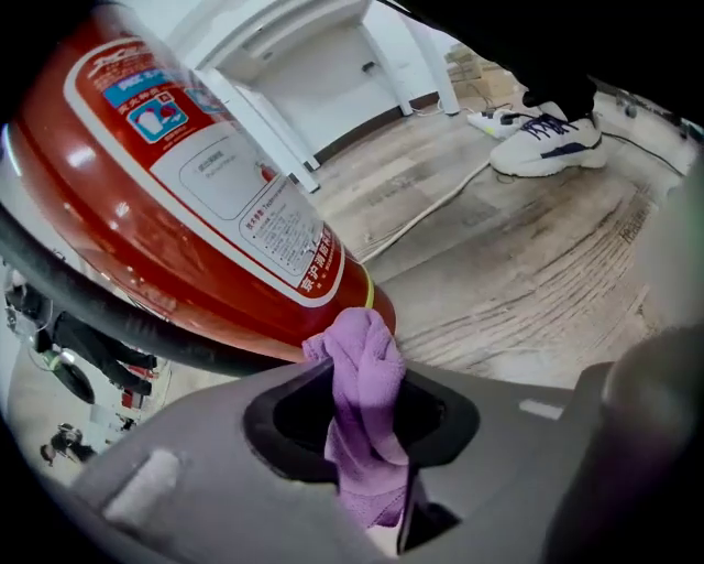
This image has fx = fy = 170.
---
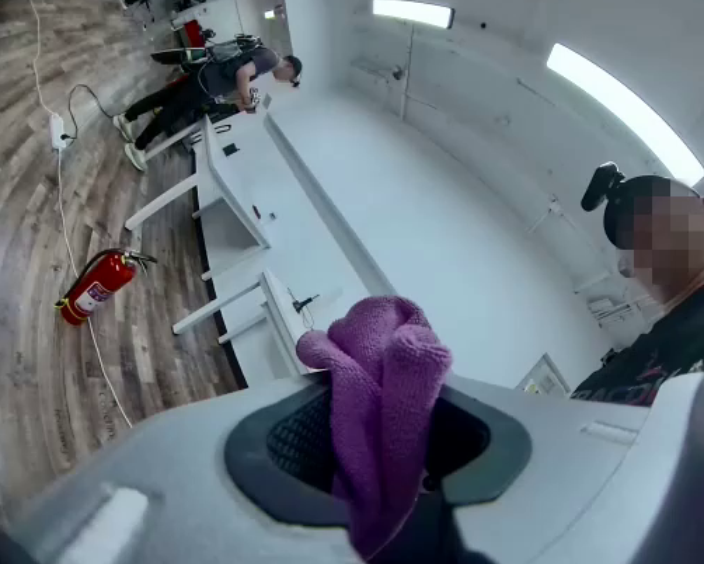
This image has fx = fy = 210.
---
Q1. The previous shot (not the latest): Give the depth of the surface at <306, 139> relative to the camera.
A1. 0.87 metres

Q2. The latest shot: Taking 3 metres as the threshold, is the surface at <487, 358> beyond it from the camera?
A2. no

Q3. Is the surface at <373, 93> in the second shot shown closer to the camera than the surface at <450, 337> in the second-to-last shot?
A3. no

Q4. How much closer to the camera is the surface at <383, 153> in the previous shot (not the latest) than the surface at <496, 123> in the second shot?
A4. 0.98 metres

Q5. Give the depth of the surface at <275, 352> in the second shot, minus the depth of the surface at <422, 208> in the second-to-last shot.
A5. 1.30 metres

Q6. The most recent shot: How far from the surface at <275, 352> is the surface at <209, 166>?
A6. 1.34 metres

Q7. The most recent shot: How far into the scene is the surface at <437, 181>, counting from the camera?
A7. 1.93 metres

